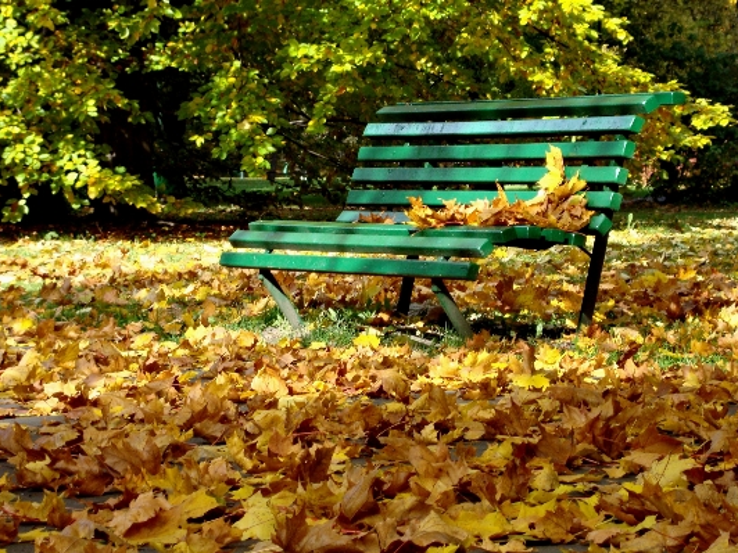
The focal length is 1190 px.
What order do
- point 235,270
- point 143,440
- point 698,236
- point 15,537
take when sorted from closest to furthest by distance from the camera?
point 15,537 → point 143,440 → point 235,270 → point 698,236

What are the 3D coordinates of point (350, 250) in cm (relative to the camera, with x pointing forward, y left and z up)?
(492, 8, 11)

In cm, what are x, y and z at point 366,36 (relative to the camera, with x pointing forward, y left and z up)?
(1100, 2, 222)

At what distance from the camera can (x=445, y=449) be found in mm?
2765

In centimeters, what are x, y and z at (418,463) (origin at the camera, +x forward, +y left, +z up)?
(268, -11, -42)

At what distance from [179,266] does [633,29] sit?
1222 cm

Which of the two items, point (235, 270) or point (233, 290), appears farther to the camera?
point (235, 270)

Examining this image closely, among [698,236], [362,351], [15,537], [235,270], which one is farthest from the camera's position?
[698,236]

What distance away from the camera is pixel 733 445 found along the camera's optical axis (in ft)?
8.77

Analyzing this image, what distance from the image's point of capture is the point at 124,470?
2.75 m

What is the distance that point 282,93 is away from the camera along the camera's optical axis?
12.1m

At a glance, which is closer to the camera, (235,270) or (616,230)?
(235,270)

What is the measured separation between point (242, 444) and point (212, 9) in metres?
9.19

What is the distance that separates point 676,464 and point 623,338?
215cm

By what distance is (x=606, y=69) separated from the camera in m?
11.8

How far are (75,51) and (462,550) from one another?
989 cm

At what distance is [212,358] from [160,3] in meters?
7.55

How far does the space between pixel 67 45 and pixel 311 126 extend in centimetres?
245

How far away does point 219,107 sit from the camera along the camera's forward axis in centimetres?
1112

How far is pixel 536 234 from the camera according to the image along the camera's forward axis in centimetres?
454

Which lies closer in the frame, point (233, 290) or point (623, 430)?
point (623, 430)

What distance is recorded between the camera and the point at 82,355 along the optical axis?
4471 mm

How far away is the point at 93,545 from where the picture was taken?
2151 mm
